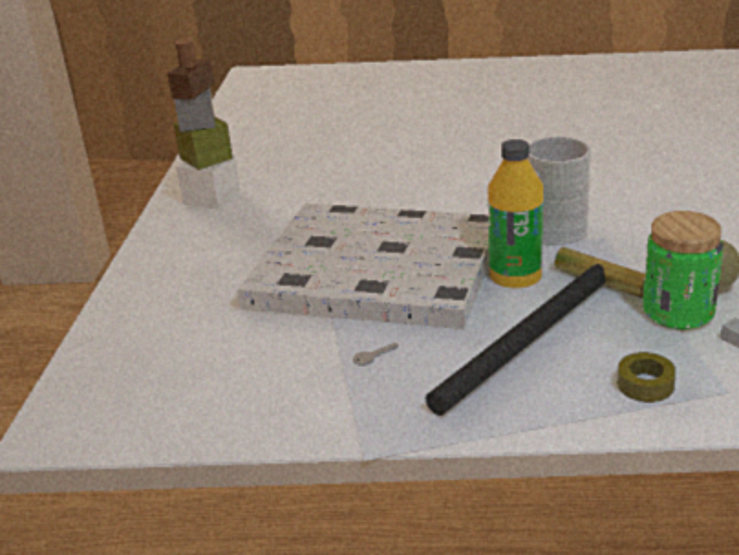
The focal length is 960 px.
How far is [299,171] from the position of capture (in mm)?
1384

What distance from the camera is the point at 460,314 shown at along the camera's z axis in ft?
3.25

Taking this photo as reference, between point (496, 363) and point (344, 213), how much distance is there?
361 millimetres

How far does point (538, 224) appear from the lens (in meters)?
1.03

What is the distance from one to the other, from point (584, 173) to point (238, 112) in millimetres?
708

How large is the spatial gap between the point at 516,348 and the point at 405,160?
1.723ft

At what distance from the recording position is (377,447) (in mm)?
851

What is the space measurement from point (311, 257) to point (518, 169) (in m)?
0.26

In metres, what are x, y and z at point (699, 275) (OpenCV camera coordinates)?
(0.327, -0.002, 0.925)

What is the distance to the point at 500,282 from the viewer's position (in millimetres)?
1066

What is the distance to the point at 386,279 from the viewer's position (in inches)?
41.36

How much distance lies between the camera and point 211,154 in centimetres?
127.4

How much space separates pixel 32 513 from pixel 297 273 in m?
1.37

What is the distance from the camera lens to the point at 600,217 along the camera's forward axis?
1.19 metres

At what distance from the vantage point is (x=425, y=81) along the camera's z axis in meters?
1.68

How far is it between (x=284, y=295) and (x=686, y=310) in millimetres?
423

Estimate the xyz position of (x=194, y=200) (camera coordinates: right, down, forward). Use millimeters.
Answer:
(-232, -103, 1304)

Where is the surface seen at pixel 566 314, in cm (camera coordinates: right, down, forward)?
(20.6, 3.8, 99.0)
